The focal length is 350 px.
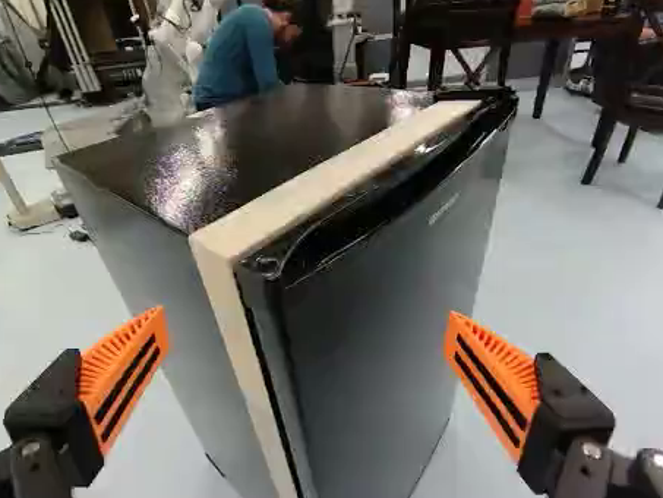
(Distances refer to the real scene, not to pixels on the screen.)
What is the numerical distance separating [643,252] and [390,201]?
163.7 centimetres

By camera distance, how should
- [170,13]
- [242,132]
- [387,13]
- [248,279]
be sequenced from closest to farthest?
[248,279]
[242,132]
[170,13]
[387,13]

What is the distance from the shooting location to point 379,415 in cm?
43.3

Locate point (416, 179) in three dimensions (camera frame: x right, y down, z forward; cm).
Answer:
(7.5, -6.2, 31.5)

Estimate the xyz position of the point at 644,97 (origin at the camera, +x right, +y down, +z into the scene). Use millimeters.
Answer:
(1466, -712, 1673)

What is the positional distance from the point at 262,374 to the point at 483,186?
363 millimetres

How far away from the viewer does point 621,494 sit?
0.105m

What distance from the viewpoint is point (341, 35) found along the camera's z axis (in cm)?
178.9

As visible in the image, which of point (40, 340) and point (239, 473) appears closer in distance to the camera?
point (239, 473)

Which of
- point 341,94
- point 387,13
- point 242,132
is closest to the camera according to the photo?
point 242,132

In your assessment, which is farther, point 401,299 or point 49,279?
point 49,279

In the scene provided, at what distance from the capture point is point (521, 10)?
1.959 m

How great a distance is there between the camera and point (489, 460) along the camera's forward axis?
83.6cm

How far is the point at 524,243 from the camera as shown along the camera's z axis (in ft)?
4.978

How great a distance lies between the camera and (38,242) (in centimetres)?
176.3

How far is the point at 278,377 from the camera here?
0.872ft

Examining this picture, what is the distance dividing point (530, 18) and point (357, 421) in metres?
2.419

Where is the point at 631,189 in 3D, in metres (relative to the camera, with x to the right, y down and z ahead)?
(1.522, -0.303, 1.837)

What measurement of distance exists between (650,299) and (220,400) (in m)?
1.447

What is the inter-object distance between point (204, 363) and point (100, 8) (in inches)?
218.45

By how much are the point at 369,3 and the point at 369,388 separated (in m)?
3.447

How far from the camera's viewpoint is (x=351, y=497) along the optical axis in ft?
1.487

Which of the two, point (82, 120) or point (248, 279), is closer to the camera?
point (248, 279)
